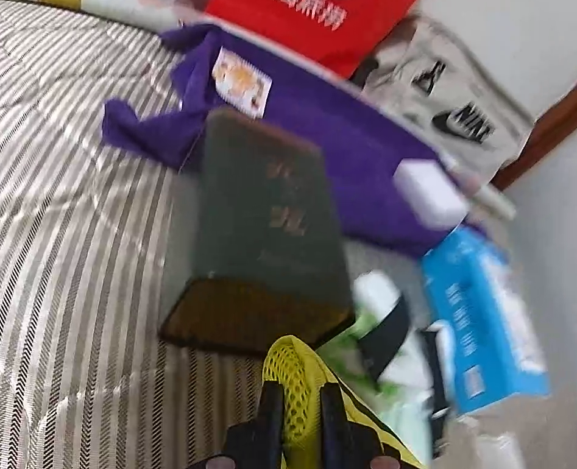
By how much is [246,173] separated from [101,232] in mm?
86

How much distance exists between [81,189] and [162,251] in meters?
0.063

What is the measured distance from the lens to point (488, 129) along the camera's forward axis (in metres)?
0.544

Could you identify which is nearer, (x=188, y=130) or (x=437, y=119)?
(x=188, y=130)

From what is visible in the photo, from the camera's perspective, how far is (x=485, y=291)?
27.1cm

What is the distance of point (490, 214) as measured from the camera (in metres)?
0.634

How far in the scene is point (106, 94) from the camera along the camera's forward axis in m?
0.256

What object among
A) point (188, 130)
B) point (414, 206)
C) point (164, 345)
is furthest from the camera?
point (414, 206)

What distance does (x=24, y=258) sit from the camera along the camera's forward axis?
0.151m

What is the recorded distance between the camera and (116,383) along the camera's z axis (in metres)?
0.143

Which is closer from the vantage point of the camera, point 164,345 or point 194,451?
point 194,451

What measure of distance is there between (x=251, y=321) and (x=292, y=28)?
0.419 m

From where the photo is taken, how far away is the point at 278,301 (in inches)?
5.84

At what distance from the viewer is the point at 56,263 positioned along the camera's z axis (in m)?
0.160

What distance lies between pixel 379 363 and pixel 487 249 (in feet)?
0.698

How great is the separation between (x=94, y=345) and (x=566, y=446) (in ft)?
1.850

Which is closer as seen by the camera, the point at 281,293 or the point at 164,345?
the point at 281,293

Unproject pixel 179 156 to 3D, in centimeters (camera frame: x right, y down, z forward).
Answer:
(-7.0, -5.2, 23.1)

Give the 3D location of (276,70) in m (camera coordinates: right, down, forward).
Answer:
(-0.014, -0.181, 0.384)

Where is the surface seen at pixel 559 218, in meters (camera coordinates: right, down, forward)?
(0.581, -0.060, 0.660)

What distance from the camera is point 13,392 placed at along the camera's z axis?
0.373ft

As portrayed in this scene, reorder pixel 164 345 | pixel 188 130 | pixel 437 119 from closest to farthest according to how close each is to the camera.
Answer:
pixel 164 345 < pixel 188 130 < pixel 437 119
